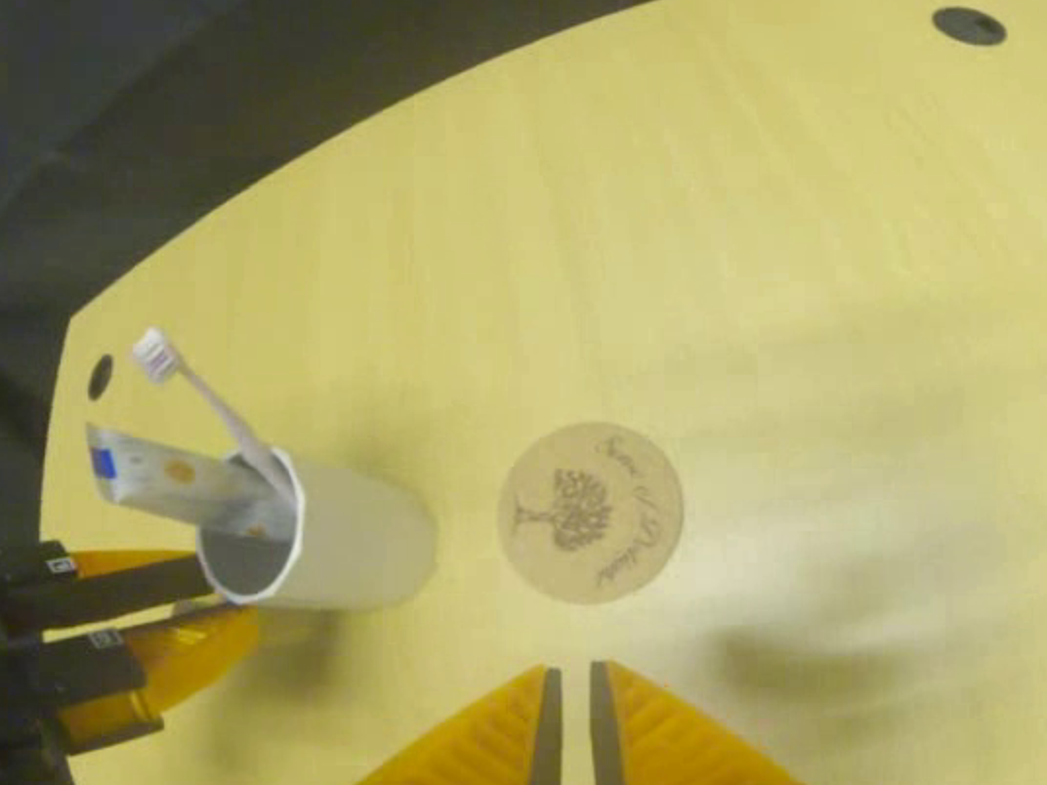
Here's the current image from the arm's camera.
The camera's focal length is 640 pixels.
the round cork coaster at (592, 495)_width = 9.4 cm
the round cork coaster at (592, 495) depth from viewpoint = 31.6 cm
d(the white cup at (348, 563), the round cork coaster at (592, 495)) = 12.3 cm
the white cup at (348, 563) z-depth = 27.7 cm
